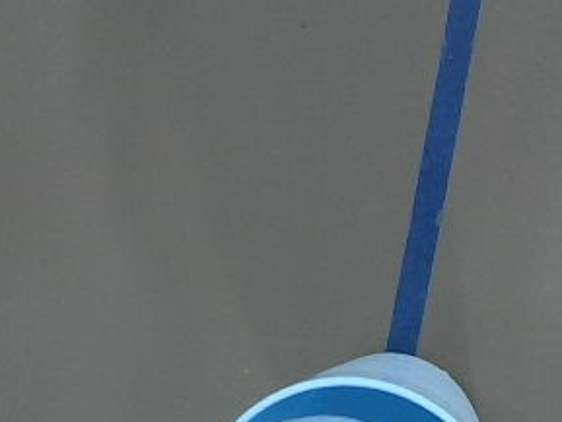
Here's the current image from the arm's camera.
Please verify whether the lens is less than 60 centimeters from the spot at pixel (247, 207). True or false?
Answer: True
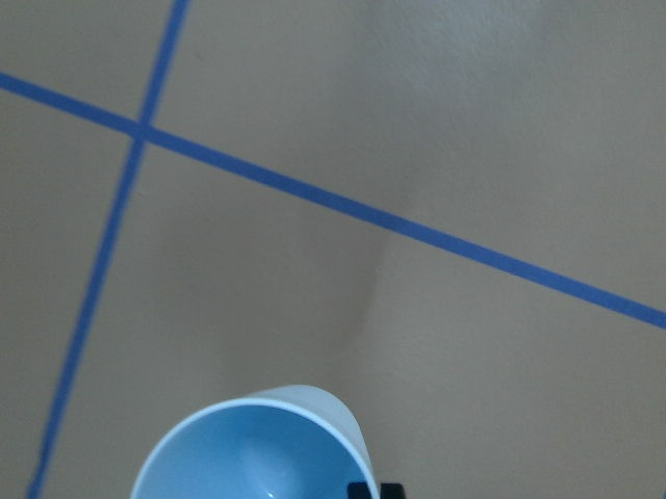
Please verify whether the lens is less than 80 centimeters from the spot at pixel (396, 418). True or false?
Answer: True
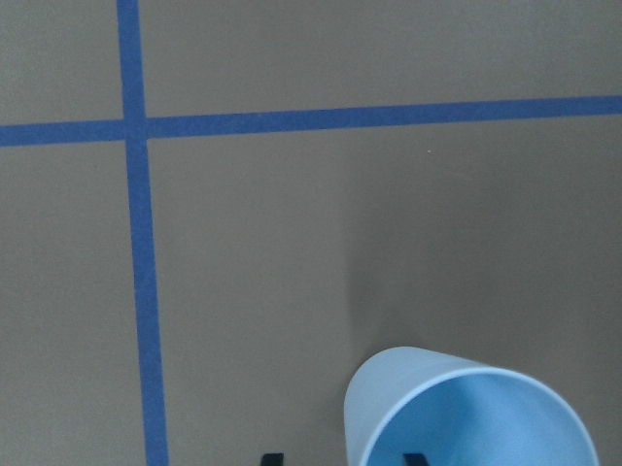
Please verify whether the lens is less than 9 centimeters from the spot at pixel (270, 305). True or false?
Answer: False
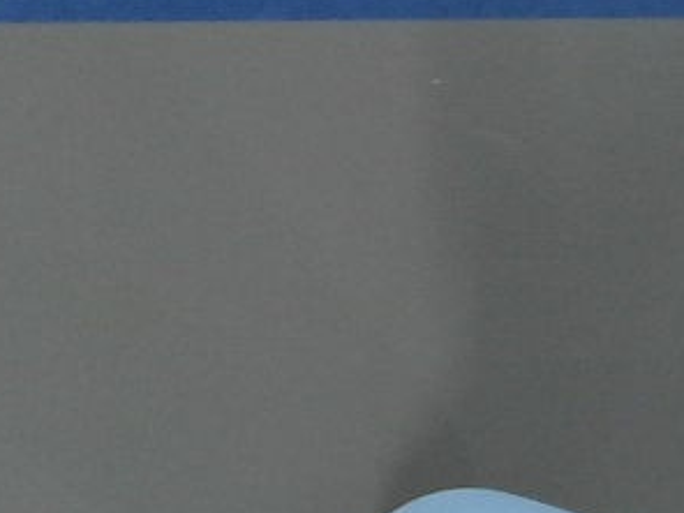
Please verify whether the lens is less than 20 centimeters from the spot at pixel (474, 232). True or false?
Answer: False
